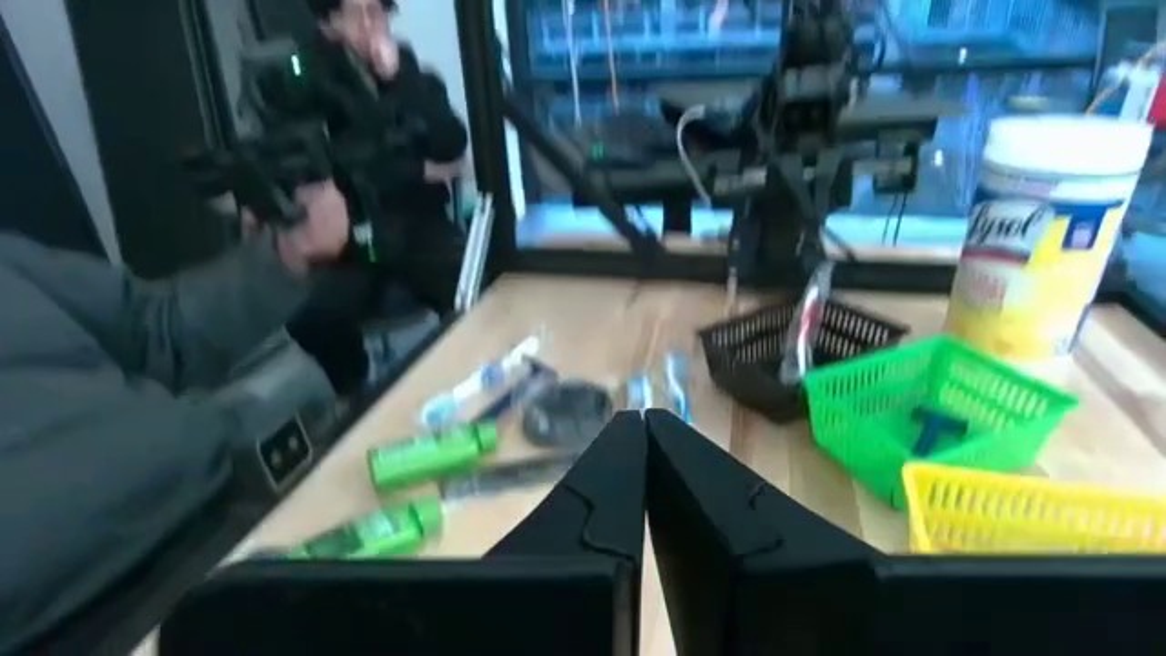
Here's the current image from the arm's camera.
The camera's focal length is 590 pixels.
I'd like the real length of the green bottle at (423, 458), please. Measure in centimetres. 9.6 centimetres or so.
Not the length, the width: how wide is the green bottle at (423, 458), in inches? Close to 1.3 inches.
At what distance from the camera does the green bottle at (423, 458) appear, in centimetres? Roughly 43.8 centimetres.
